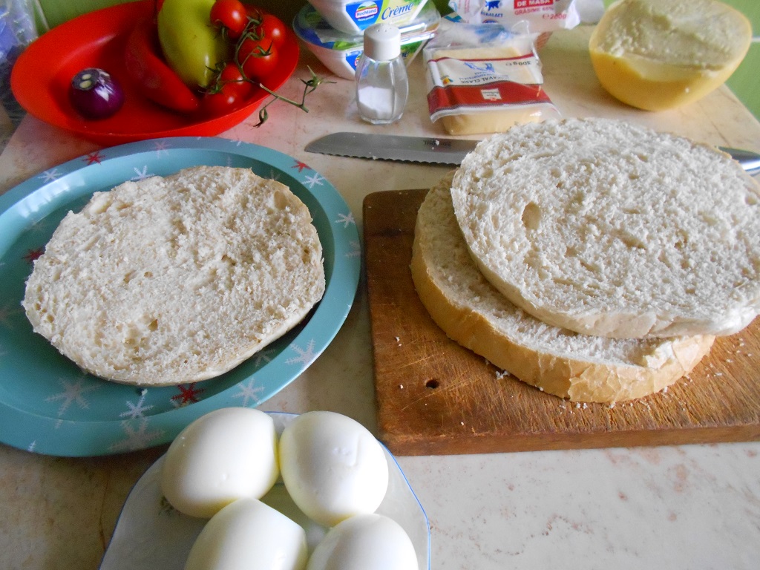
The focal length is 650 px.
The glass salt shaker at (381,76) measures 42 mm across.
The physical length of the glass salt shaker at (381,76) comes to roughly 81 mm.
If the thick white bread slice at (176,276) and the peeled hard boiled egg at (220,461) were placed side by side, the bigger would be the thick white bread slice.
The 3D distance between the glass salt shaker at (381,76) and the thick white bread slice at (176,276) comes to 239 mm.
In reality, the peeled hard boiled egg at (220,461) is 42 mm wide.
